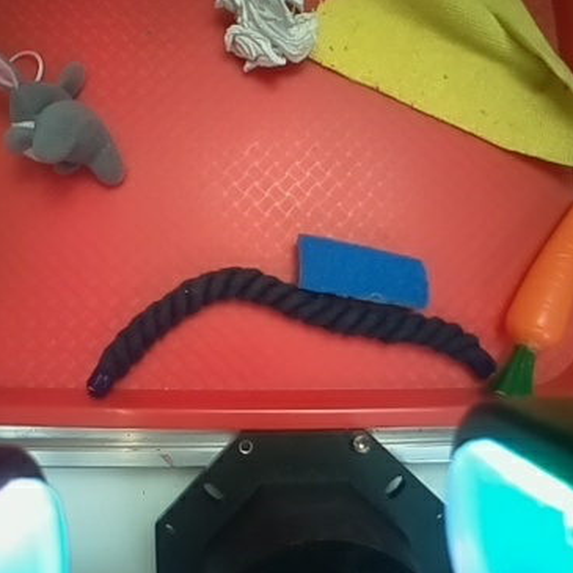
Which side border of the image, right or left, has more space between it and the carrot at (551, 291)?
left
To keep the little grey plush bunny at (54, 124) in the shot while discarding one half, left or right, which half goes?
right
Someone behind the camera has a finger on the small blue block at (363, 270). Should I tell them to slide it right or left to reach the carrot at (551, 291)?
right
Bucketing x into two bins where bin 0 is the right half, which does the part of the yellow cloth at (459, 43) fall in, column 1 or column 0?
column 0
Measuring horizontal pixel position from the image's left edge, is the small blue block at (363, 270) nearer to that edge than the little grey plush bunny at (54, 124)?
no
